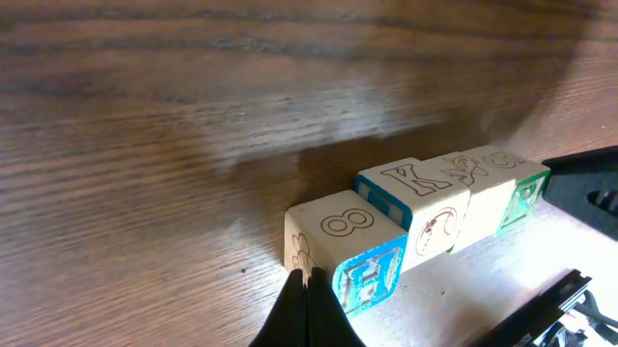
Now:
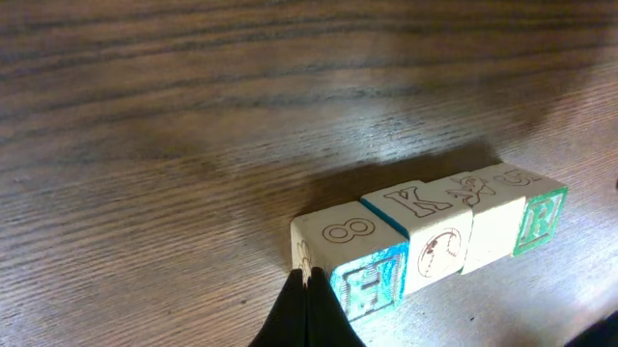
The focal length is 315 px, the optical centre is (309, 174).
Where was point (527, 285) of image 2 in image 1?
[491, 263]
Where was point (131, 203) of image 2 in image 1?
[135, 152]
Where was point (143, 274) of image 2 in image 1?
[141, 235]
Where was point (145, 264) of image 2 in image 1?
[144, 224]
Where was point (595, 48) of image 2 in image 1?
[583, 41]
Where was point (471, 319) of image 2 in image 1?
[442, 293]
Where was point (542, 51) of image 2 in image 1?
[543, 36]
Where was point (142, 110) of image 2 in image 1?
[159, 39]
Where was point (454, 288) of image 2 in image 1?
[434, 263]
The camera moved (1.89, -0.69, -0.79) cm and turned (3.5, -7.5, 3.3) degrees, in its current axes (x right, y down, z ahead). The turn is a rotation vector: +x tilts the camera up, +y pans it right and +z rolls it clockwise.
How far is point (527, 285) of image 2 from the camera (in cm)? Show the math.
In image 1: (491, 263)
Lens distortion: small
Corrected for the turn = (491, 263) rotated by (-3.5, 7.5, -3.3) degrees = (562, 280)
Shift in x = 562 − 527 = 35 px
Pixels from centre = 562 − 309 = 253 px
Depth = (focal length × move right − pixels from centre × move ahead) / shift = (315 × 1.89 − 253 × (-0.79)) / 35 = (595.35 − (-199.87)) / 35 = 795.22 / 35 = 22.7 cm
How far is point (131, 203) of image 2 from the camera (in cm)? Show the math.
In image 1: (135, 152)
Lens distortion: small
Corrected for the turn = (135, 152) rotated by (-3.5, 7.5, -3.3) degrees = (185, 180)
Shift in x = 185 − 131 = 54 px
Pixels from centre = 185 − 309 = -124 px
Depth = (focal length × move right − pixels from centre × move ahead) / shift = (315 × 1.89 − (-124) × (-0.79)) / 54 = (595.35 − 97.96) / 54 = 497.39 / 54 = 9.2 cm
